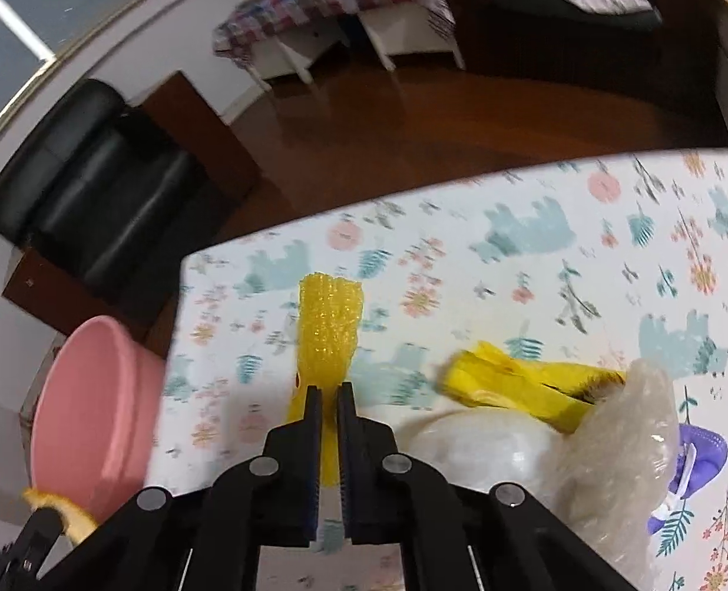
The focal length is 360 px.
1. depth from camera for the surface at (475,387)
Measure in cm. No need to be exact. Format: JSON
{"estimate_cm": 16}
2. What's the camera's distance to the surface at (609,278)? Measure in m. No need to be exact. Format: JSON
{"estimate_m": 0.17}
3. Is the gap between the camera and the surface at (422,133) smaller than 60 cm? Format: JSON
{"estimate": false}
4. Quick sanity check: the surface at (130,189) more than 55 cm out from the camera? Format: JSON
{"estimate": true}
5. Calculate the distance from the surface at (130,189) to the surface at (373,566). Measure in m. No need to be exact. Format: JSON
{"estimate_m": 1.29}
